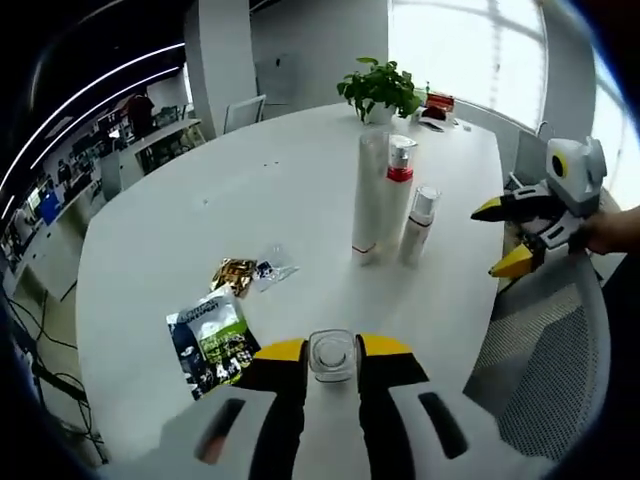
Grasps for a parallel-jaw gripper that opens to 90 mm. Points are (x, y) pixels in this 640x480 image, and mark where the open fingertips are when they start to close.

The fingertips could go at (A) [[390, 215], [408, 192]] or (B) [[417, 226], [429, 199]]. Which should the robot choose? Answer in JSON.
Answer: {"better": "B", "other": "misses"}

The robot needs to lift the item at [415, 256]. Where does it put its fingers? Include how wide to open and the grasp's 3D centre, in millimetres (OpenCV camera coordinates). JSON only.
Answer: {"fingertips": [[398, 208], [447, 218]], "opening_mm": 66, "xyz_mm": [122, -32, 240]}

